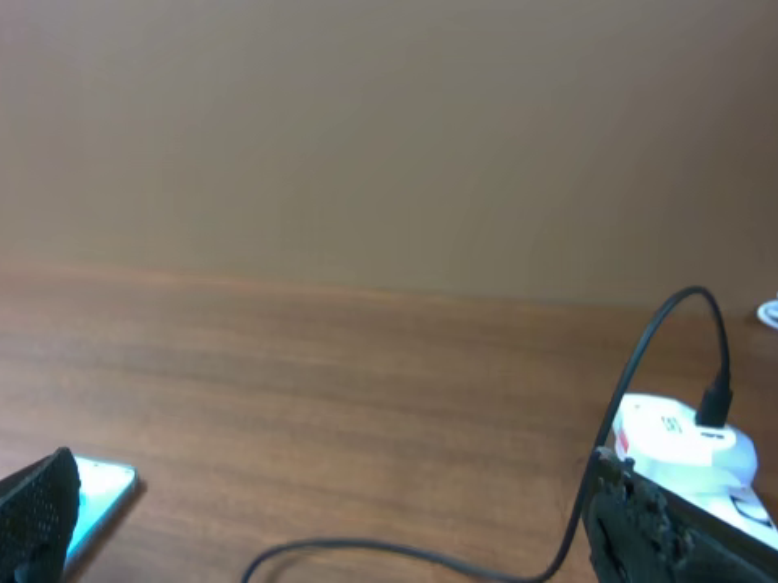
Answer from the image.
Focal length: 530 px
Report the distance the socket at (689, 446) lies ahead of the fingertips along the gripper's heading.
6.8in.

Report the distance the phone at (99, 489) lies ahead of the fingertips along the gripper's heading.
7.4in.

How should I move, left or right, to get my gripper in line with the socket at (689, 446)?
right

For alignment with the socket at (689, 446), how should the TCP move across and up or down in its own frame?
Shift 8.3in to the right and 5.6in down.

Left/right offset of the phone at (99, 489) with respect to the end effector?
Looks like 6.1in to the left.

